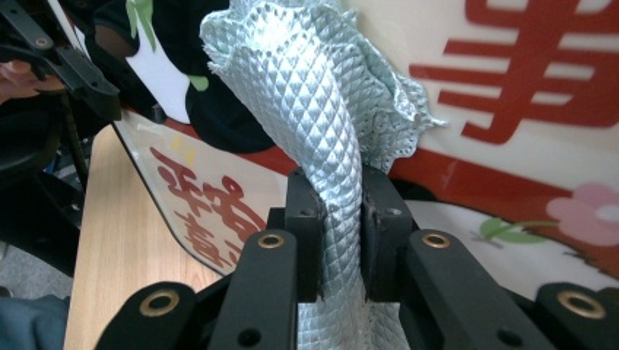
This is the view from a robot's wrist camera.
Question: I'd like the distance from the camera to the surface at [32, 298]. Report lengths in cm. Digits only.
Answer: 108.7

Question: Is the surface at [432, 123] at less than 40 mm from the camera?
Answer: No

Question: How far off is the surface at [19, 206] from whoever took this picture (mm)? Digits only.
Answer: 355

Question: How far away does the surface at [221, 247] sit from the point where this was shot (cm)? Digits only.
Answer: 22.7

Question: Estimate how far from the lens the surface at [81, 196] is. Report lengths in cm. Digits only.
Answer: 126.3

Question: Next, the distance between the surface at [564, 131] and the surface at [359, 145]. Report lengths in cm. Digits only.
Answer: 4.6

